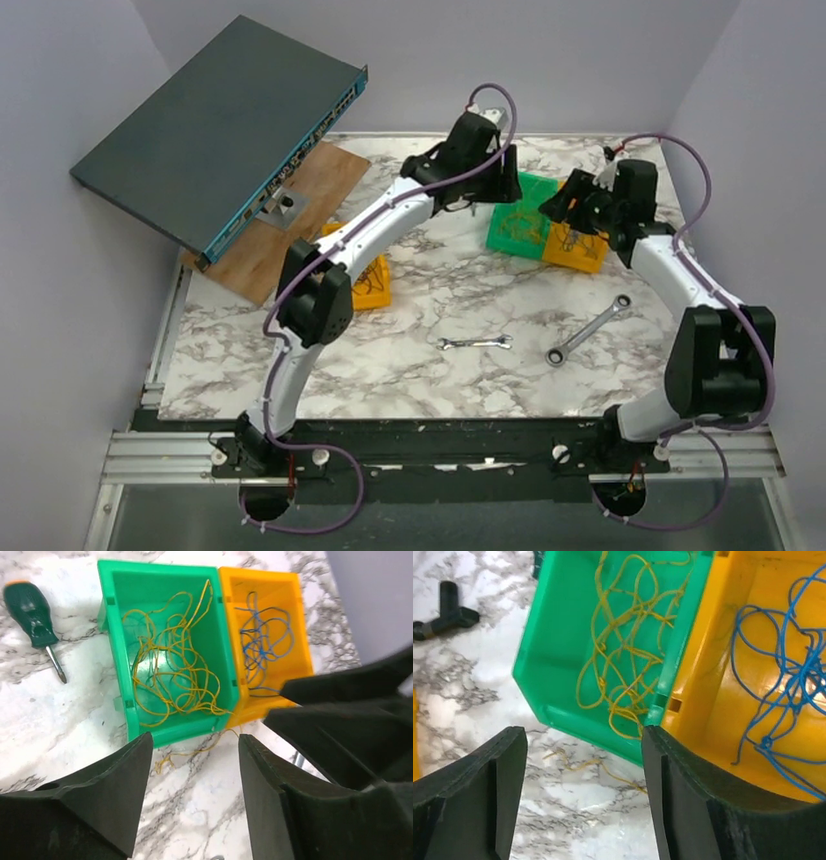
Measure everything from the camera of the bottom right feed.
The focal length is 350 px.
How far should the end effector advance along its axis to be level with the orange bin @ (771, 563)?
~5.4 inches
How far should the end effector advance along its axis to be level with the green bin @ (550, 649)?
~4.5 inches
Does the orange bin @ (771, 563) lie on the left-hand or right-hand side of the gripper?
right
